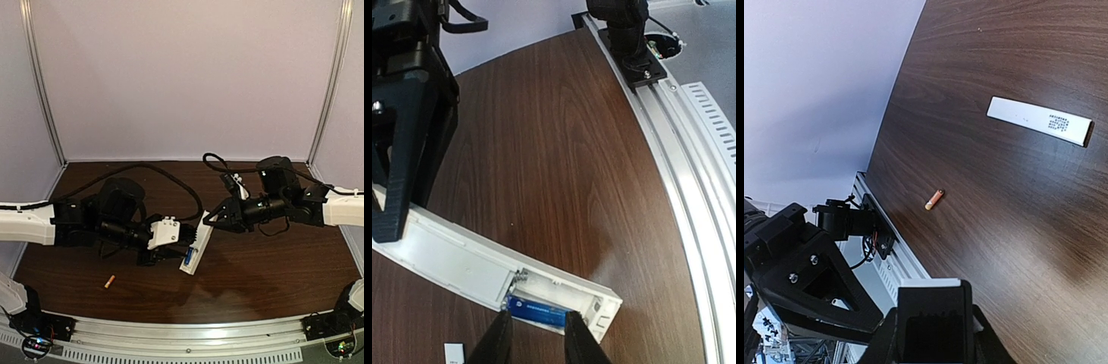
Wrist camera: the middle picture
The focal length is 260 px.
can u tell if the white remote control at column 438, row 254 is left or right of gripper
left

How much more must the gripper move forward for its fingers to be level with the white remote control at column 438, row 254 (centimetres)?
2.8 cm

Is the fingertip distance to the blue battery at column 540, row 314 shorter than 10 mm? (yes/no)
no

